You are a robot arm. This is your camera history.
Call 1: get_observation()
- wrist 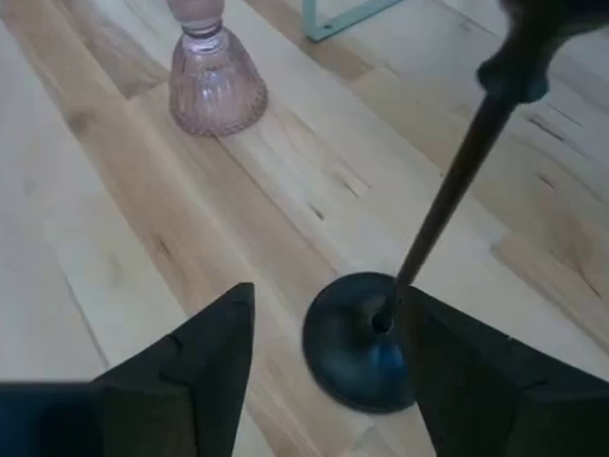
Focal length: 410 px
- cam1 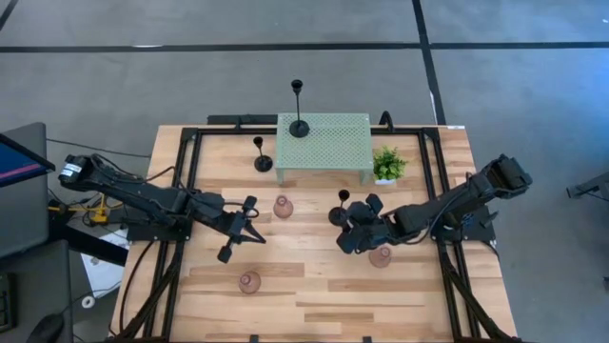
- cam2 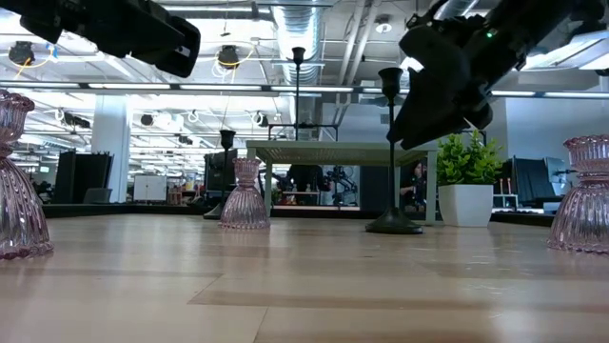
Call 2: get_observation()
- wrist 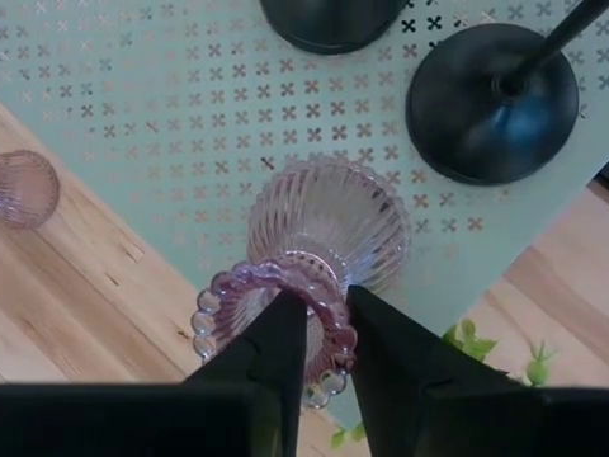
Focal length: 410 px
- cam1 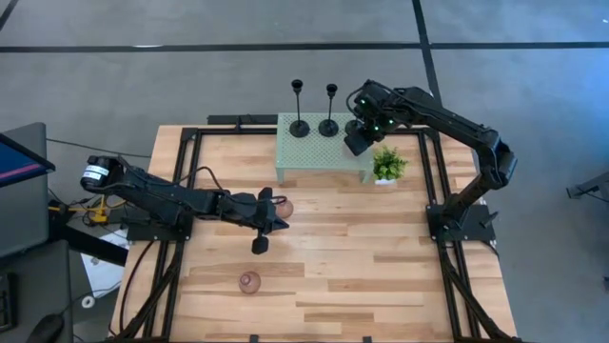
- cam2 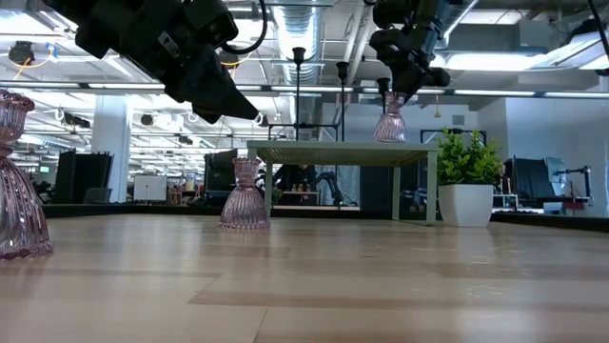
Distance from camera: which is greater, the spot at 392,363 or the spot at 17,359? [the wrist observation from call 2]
the spot at 17,359
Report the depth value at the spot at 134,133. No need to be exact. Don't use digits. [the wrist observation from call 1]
eleven inches
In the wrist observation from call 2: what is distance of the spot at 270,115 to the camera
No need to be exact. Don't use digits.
eight inches
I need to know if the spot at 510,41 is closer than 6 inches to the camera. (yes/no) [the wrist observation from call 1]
yes
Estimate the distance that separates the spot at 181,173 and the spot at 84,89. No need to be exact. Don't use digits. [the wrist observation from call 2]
three inches
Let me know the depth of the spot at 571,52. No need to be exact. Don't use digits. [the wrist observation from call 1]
twelve inches
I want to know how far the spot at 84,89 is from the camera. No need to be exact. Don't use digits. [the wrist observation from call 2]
eight inches
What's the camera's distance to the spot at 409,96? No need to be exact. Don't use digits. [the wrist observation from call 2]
seven inches
